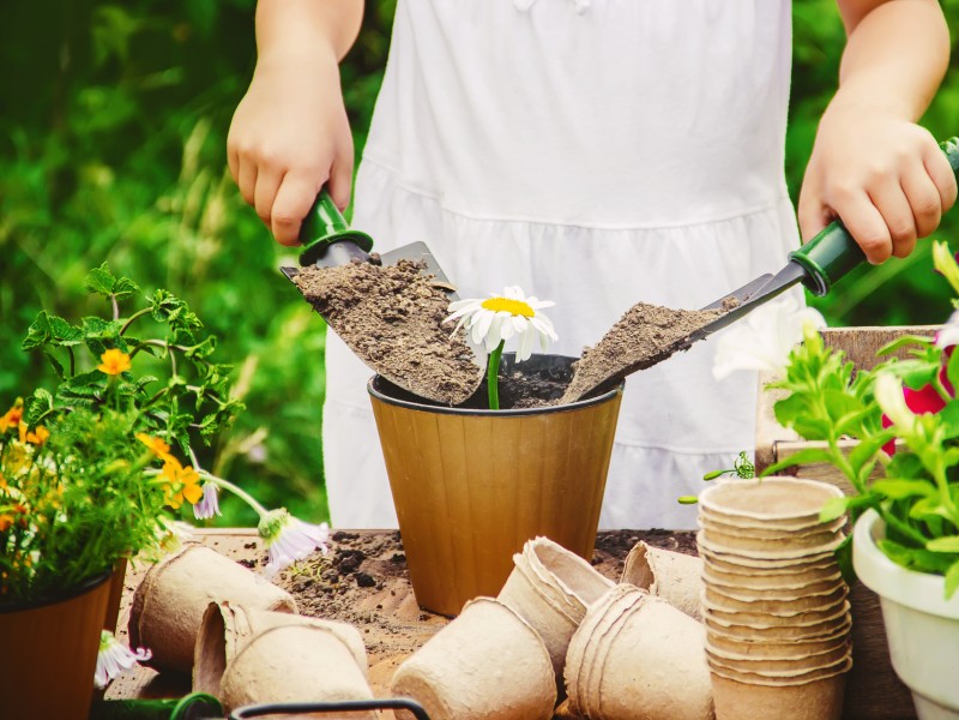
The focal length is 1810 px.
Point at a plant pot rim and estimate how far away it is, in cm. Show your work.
Location: (484, 411)
Opposite edges: (372, 396), (621, 391)
Apparent size = sqrt((621 - 372)**2 + (396 - 391)**2) = 249 px
Real size ~ 13.0 cm
Distance from the camera = focal length * real size / apparent size = 1810 * 13.0 / 249 = 94.5 cm
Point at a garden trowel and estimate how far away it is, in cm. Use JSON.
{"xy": [797, 269], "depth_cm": 98.1}
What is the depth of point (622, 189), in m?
1.219
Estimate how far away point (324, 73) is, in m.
1.133
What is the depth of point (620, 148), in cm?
121.3
